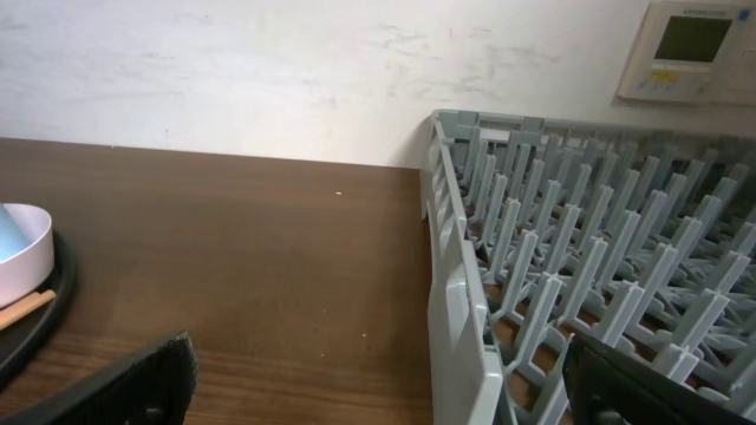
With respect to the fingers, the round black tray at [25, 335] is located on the left.
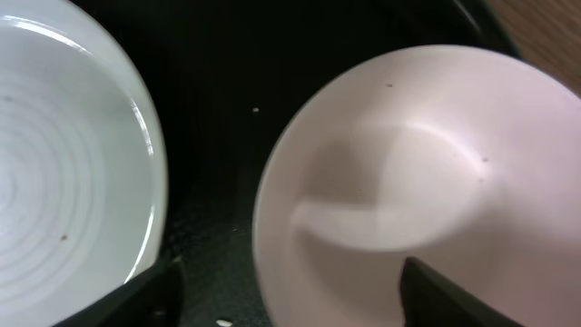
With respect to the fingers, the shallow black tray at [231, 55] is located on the left.
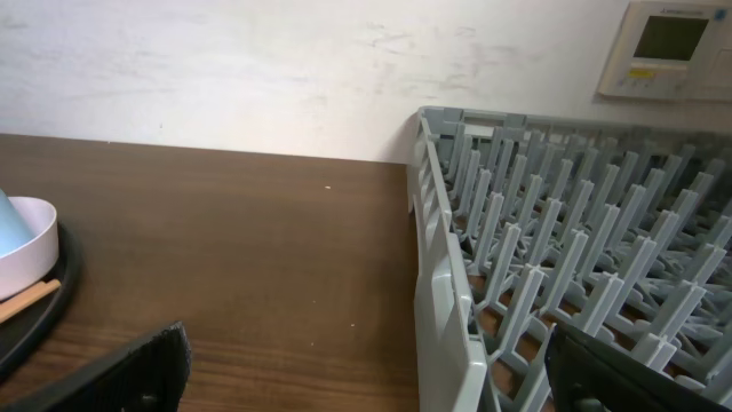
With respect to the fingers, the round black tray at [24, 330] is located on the left.
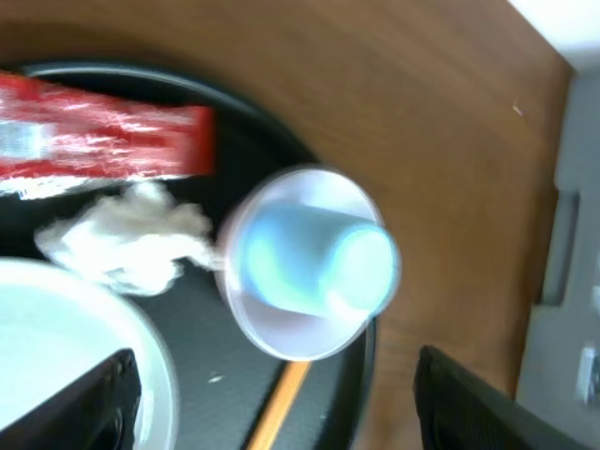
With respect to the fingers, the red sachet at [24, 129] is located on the left.
